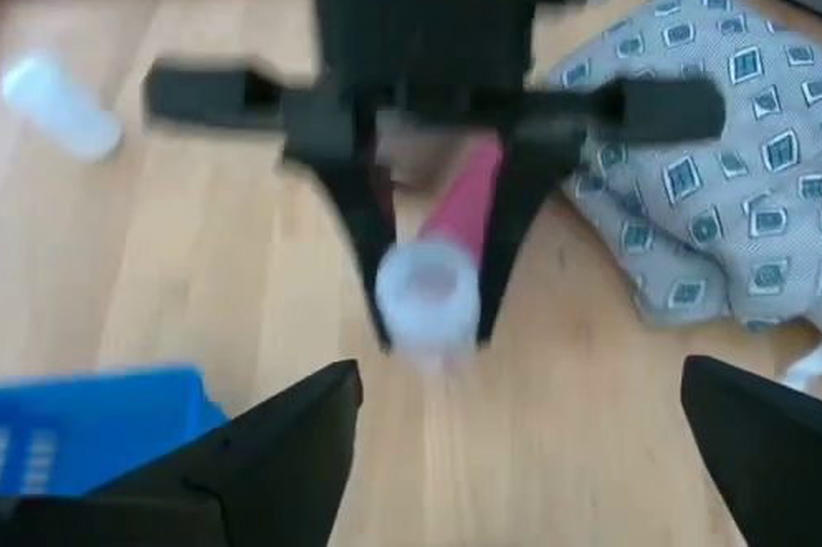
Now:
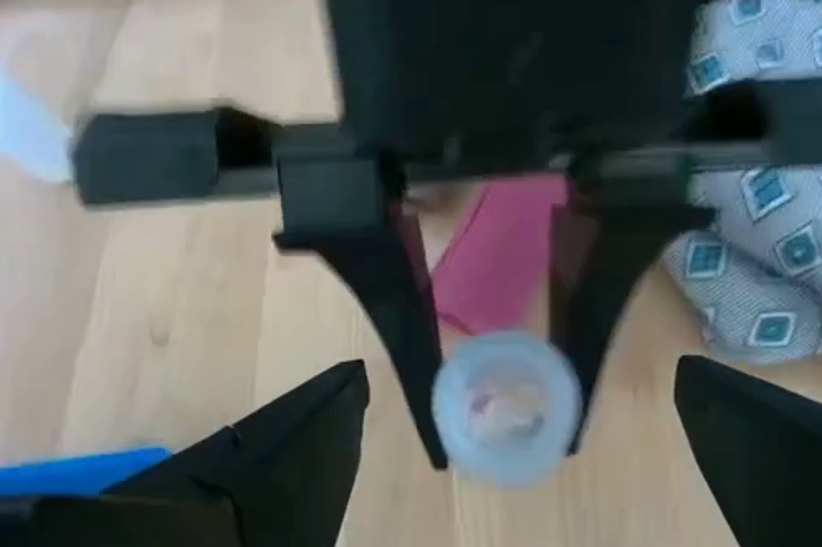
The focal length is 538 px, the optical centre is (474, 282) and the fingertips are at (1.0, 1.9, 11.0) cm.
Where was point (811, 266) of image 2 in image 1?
[713, 241]
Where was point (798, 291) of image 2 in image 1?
[707, 264]
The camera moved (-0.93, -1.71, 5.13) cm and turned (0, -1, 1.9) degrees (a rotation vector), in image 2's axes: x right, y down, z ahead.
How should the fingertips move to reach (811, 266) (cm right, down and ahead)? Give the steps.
In image 1: (713, 241)
Lens distortion: small
Corrected for the turn = (713, 241) rotated by (0, 1, -1.9) degrees = (723, 233)
Shift in x = 723 - 811 = -88 px
Pixels from centre = 723 - 474 = 249 px
Depth = (focal length * move right - pixels from centre * move ahead) / shift = (538 * (-0.93) - 249 * 5.13) / (-88) = (-500.34 - 1277.37) / (-88) = -1777.71 / (-88) = 20.2 cm
Right of the camera = (x - centre x) * depth / focal length = (811 - 474) * 20.2 / 538 = 12.7 cm
Down from the camera = (y - centre y) * depth / focal length = (266 - 282) * 20.2 / 538 = -0.6 cm
Offset = (right, down, depth) - fingertips = (12.7, -0.6, 20.2) - (1.0, 1.9, 11.0) = (11.7, -2.5, 9.2) cm
Is that point where the fingertips would close? no
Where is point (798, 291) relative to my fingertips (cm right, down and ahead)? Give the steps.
In image 1: (707, 264)
Lens distortion: small
Corrected for the turn = (707, 264) rotated by (0, 1, -1.9) degrees = (718, 256)
Shift in x = 718 - 798 = -80 px
Pixels from centre = 718 - 474 = 244 px
Depth = (focal length * move right - pixels from centre * move ahead) / shift = (538 * (-0.93) - 244 * 5.13) / (-80) = (-500.34 - 1251.72) / (-80) = -1752.06 / (-80) = 21.9 cm
Right of the camera = (x - centre x) * depth / focal length = (798 - 474) * 21.9 / 538 = 13.2 cm
Down from the camera = (y - centre y) * depth / focal length = (291 - 282) * 21.9 / 538 = 0.4 cm
Offset = (right, down, depth) - fingertips = (13.2, 0.4, 21.9) - (1.0, 1.9, 11.0) = (12.2, -1.5, 10.9) cm
Is that point where the fingertips would close? no
